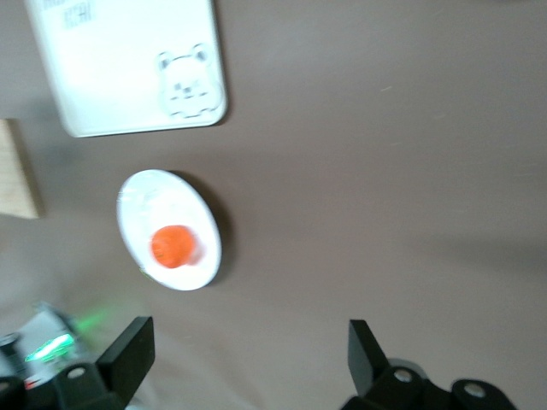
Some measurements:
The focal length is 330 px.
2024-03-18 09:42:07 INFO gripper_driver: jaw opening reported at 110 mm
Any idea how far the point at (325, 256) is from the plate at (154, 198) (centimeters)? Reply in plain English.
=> Looks like 32.4 centimeters.
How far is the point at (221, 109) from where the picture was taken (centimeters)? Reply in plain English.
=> Roughly 47.6 centimeters.
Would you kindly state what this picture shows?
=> The picture shows a view from above, past two black gripper fingers, of a tabletop with a white dish containing a round orange object, along with several other items near the left side.
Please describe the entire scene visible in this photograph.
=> A white oval dish holding a round orange object rests on a plain greyish-brown surface. A pale board with a bear drawing lies at the top left, with part of a light wooden item at the left edge and a device with a glowing green light at the lower left. Two black gripper fingers extend into view along the bottom edge.
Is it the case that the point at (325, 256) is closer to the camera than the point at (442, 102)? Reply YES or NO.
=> NO
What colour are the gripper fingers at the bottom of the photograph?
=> The gripper fingers are black.
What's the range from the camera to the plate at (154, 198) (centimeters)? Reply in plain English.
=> Approximately 59.5 centimeters.
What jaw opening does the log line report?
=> The log line reports a jaw opening of 110 mm.
